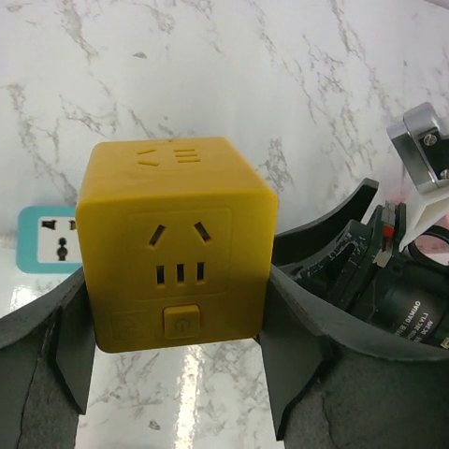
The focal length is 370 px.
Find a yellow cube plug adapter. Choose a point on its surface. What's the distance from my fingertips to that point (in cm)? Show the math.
Where the fingertips would meet: pixel (180, 271), depth ≈ 14.9 cm
Yellow cube plug adapter: pixel (176, 212), depth ≈ 10.4 cm
Ahead = object depth - fingertip depth = 10.4 - 14.9 = -4.5 cm
Right of the fingertips ≈ -0.1 cm
Down from the fingertips ≈ -2.2 cm
Total distance = sqrt(ahead^2 + right^2 + down^2) = sqrt((-4.5)^2 + (-0.1)^2 + (-2.2)^2) = 5.0 cm
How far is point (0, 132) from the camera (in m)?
0.29
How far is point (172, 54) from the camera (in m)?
0.34
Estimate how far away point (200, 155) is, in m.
0.13
